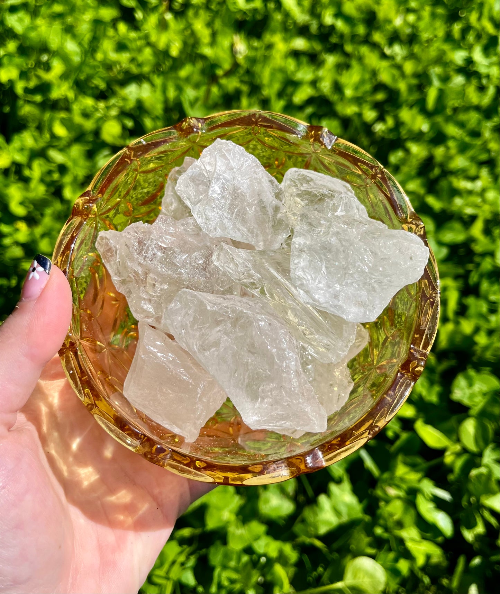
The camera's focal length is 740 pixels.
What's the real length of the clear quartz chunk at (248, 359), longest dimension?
6.4 cm.
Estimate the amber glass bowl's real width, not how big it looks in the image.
13.2 cm.
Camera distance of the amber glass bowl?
26.7 cm.
